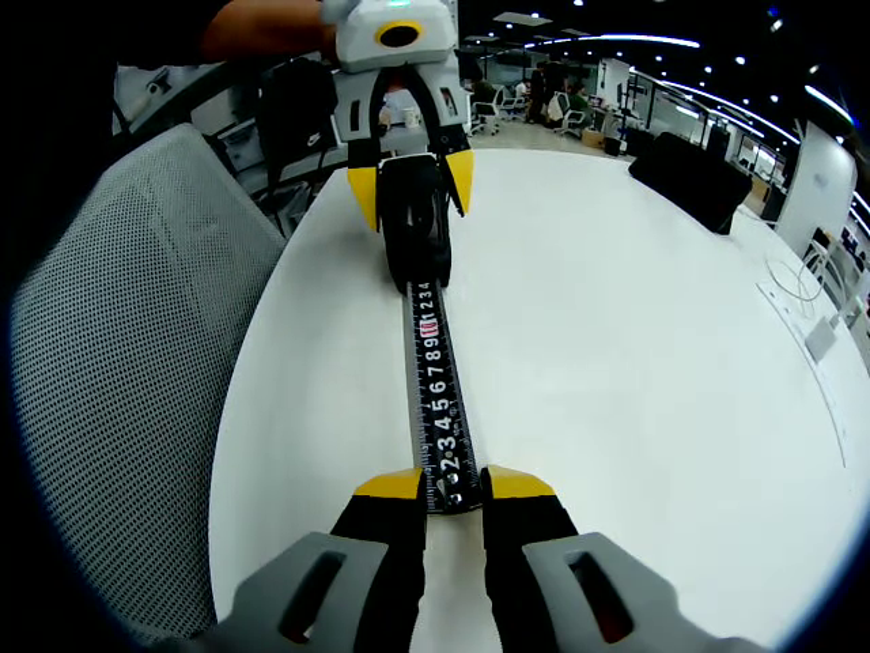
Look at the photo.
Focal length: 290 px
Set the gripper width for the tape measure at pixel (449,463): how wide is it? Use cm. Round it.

2

